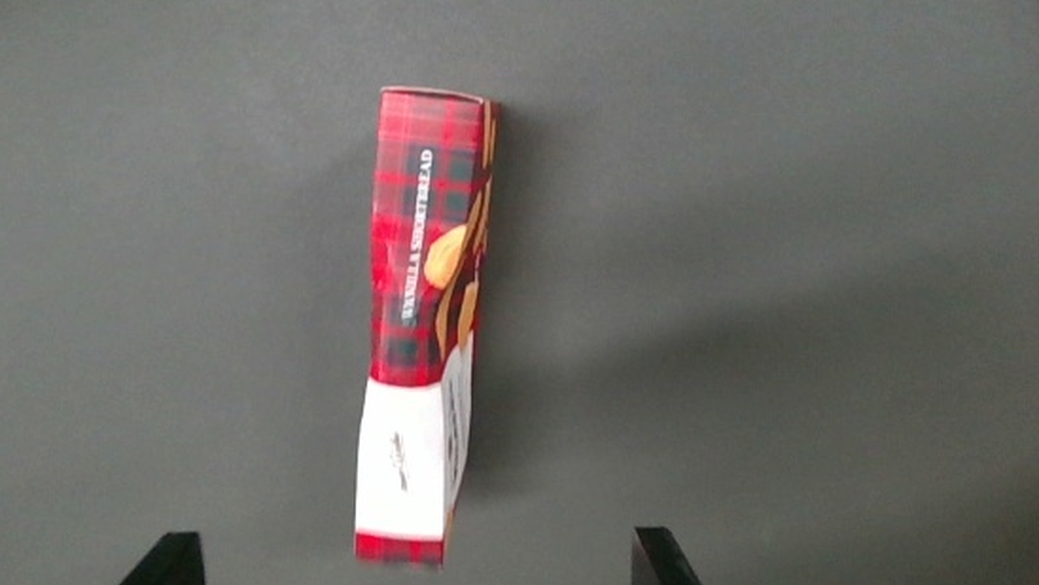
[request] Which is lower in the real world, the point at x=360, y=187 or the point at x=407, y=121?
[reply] the point at x=360, y=187
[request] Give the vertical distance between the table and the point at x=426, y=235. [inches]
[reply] around 4.1 in
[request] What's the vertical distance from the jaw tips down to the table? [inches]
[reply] around 9.7 in
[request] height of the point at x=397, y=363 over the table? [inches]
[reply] around 4.2 in
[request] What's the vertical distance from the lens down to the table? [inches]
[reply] around 15.5 in
